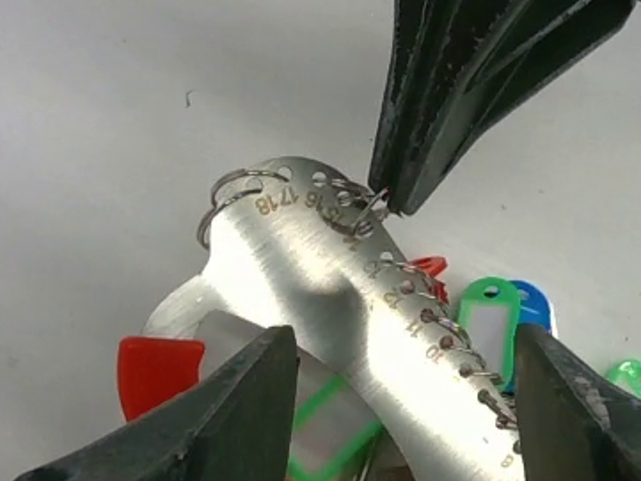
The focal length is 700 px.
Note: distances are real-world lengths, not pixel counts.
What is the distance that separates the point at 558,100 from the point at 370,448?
19.5 cm

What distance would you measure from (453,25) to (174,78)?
18.2 centimetres

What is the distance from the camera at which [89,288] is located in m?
0.242

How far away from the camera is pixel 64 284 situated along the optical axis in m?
0.242

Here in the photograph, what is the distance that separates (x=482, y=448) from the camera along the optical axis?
172 millimetres

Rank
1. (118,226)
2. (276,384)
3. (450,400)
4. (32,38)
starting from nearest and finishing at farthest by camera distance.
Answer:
(276,384) → (450,400) → (118,226) → (32,38)

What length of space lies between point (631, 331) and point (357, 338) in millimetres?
134

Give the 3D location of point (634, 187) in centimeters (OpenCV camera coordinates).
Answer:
(13.9, -2.4, 29.3)

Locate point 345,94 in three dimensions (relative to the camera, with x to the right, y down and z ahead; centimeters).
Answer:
(1.1, -6.3, 30.3)

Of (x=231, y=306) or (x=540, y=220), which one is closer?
(x=231, y=306)

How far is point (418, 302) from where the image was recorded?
17.9 centimetres

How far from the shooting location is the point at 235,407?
0.330 ft

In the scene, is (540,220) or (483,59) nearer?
(483,59)

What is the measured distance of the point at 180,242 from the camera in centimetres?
25.5

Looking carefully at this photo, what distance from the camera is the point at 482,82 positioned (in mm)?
155

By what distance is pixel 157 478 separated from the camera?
0.075 metres

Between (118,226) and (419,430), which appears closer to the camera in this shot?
(419,430)

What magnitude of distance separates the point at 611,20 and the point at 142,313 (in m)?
0.170

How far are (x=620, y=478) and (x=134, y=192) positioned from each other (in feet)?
0.731

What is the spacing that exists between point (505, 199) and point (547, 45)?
4.65 inches

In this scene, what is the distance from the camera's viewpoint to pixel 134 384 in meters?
0.169

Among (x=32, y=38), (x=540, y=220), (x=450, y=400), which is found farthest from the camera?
(x=32, y=38)

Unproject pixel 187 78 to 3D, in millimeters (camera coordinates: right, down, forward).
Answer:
(-54, -67, 299)
